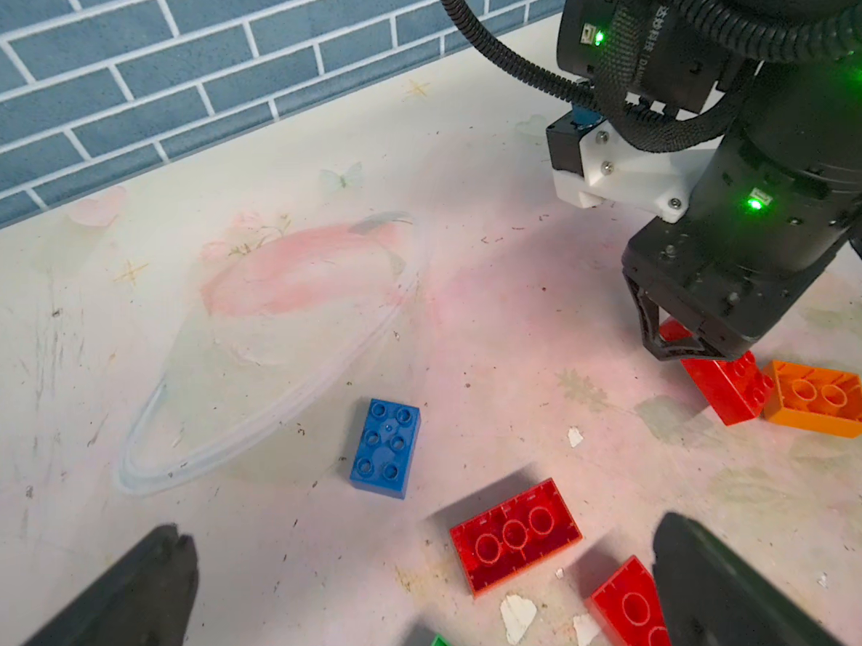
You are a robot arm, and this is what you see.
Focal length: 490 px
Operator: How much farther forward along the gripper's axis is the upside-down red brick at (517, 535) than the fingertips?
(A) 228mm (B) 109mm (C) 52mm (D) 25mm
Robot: B
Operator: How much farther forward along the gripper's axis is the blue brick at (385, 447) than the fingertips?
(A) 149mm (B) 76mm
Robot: A
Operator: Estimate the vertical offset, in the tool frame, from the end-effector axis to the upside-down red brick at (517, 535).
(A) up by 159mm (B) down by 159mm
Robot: B
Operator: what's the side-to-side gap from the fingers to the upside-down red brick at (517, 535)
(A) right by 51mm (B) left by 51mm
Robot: A
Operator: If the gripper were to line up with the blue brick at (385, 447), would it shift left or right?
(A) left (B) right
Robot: A
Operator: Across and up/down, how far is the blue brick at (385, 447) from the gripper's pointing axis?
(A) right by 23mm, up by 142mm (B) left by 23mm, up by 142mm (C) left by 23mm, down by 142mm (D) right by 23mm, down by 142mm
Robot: C
